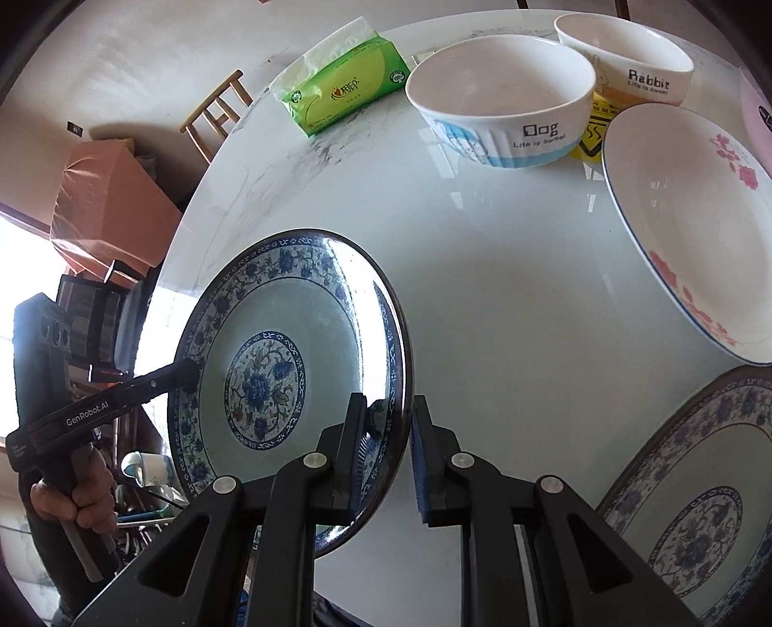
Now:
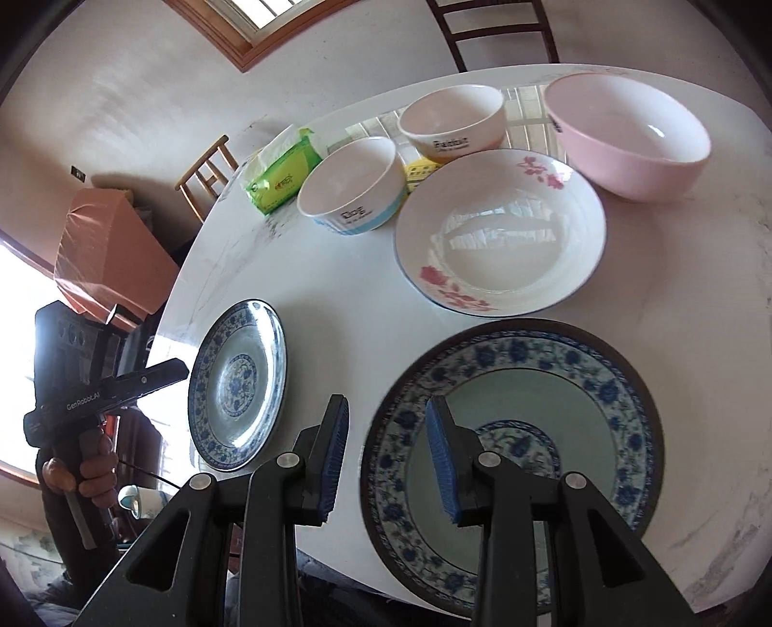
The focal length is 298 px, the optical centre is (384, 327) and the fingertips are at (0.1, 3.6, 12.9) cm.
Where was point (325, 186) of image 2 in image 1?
[451, 83]
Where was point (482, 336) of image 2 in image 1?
[732, 384]
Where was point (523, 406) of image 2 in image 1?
[734, 468]
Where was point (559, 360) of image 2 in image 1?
[770, 414]
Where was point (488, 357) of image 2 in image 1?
[726, 409]
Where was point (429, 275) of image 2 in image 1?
[657, 263]
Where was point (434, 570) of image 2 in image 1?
out of view
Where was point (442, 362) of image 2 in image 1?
[690, 419]
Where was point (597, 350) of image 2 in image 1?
out of view
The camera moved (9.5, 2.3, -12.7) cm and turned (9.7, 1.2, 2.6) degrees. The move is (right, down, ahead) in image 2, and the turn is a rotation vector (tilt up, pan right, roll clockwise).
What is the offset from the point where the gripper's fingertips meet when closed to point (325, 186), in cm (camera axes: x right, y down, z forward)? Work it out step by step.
Match in image 1: (451, 83)
Lens distortion: too large to triangulate
Depth: about 30.0 cm
Right of the camera: about -6.5 cm
Down from the camera: about -15.7 cm
Offset = (right, down, depth) - fingertips = (-6.5, -15.7, 30.0) - (0.1, 3.6, 12.9) = (-6.6, -19.3, 17.1) cm
Between the fingers? no
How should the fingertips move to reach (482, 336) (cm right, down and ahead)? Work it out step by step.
Match in image 1: (732, 384)
Lens distortion: too large to triangulate
Depth: about 18.4 cm
Right of the camera: about 6.3 cm
Down from the camera: about 0.6 cm
Offset = (right, down, depth) - fingertips = (6.3, 0.6, 18.4) - (0.1, 3.6, 12.9) = (6.2, -3.0, 5.5) cm
Between the fingers? no
